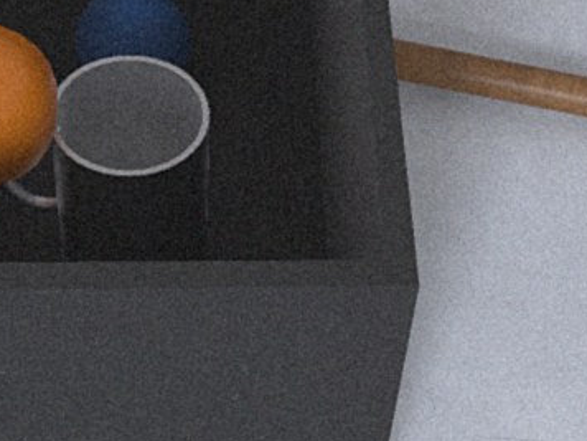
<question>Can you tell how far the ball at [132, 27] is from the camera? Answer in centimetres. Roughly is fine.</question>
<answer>Maybe 94 centimetres.</answer>
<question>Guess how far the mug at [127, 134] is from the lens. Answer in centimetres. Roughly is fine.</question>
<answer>Roughly 91 centimetres.</answer>
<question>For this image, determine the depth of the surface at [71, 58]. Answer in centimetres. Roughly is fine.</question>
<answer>Estimated at 101 centimetres.</answer>
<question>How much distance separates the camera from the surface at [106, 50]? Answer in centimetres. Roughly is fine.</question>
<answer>About 94 centimetres.</answer>
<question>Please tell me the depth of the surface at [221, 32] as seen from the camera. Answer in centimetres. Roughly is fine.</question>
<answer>That's 103 centimetres.</answer>
